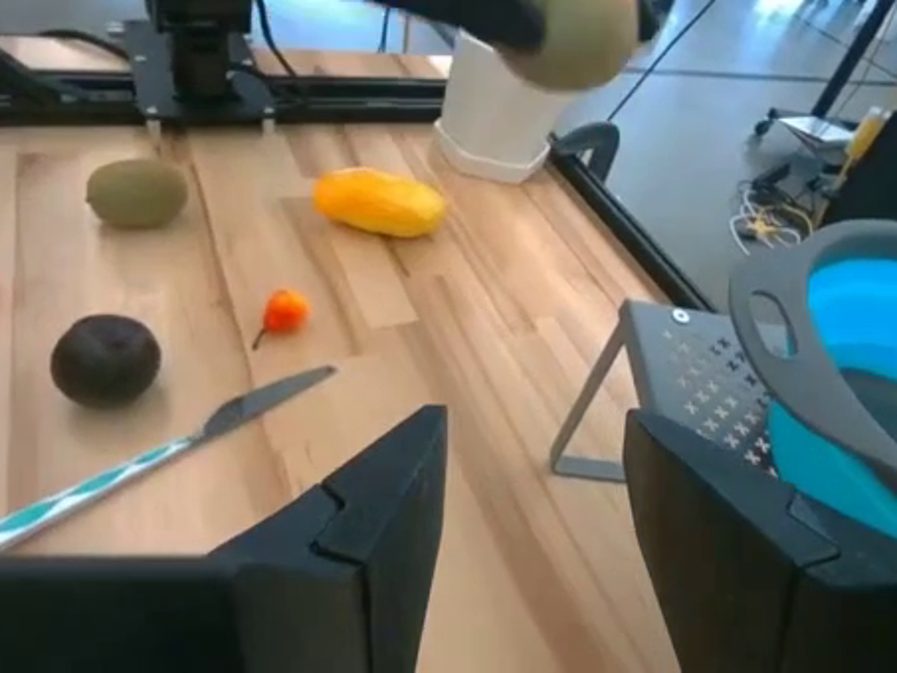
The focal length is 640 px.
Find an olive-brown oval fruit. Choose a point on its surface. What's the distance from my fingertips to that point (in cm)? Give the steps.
Where the fingertips would meet: at (551, 430), depth ≈ 10.9 cm
Olive-brown oval fruit: at (103, 365), depth ≈ 37.2 cm
Forward = object depth − fingertip depth = 37.2 − 10.9 = 26.3 cm
Right of the fingertips ≈ -23.5 cm
Down from the fingertips ≈ 0.7 cm
Total distance = √(forward² + right² + down²) = √(26.3² + (-23.5)² + 0.7²) = 35.3 cm
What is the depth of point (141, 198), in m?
0.50
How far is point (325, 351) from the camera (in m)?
0.47
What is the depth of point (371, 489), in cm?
7.4
